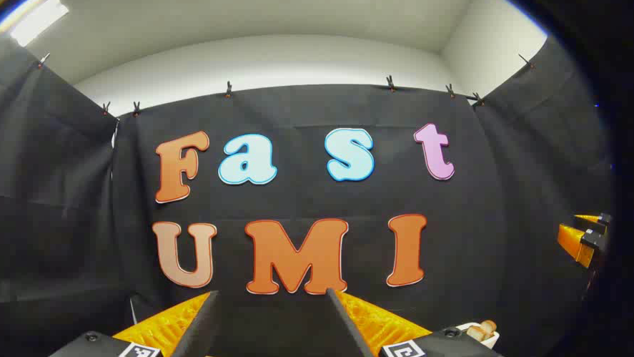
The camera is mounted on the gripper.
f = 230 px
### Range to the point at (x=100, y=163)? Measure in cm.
About 72.2 cm

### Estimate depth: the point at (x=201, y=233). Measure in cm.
About 76.5 cm

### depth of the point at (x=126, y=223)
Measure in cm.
About 73.6 cm

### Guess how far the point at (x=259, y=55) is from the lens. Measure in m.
About 1.405 m

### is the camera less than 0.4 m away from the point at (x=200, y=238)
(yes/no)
No

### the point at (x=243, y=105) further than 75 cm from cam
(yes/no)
Yes

